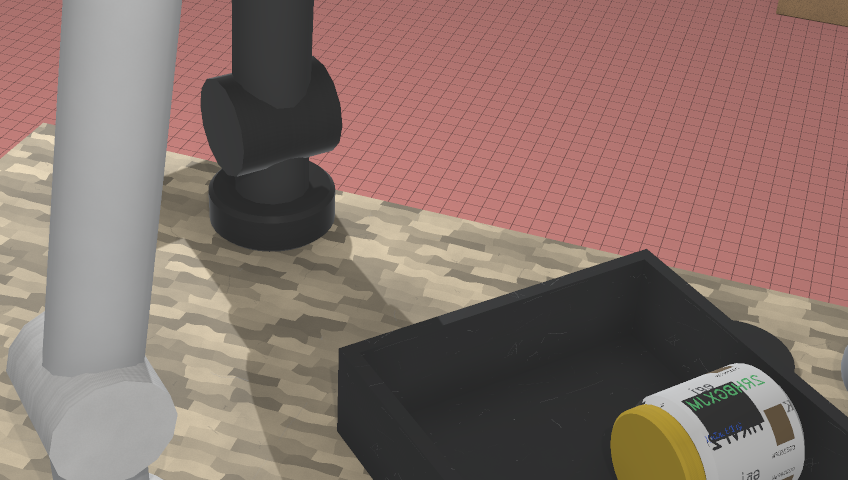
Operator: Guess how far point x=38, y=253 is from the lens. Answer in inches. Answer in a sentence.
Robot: From the viewpoint of this photo, point x=38, y=253 is 42.3 inches away.
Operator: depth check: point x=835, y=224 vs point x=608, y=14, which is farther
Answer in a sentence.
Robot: As for point x=835, y=224 and point x=608, y=14, the farther away is point x=608, y=14.
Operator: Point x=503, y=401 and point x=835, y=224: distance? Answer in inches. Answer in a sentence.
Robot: The Euclidean distance from point x=503, y=401 to point x=835, y=224 measures 76.7 inches.
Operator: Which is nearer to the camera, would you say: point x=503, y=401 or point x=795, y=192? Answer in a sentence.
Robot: Checking point x=503, y=401 against point x=795, y=192, the one with less depth is point x=503, y=401.
